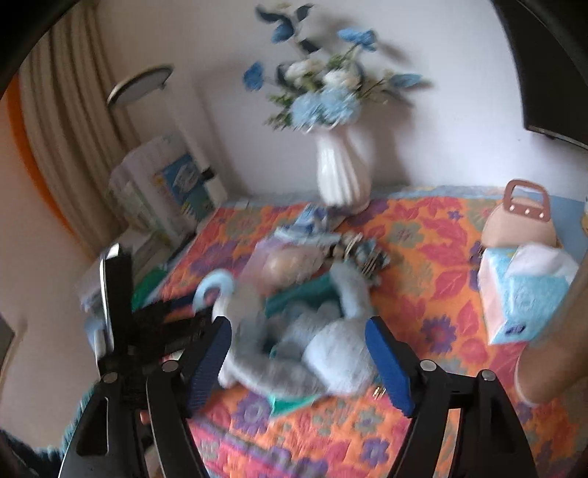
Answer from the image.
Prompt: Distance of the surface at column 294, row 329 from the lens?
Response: about 19.7 cm

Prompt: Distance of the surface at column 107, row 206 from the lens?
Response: about 60.7 cm

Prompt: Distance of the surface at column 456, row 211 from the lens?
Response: about 29.7 cm

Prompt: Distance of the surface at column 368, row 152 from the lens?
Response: about 40.6 cm

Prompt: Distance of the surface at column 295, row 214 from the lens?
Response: about 44.6 cm

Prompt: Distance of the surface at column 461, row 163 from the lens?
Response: about 32.9 cm

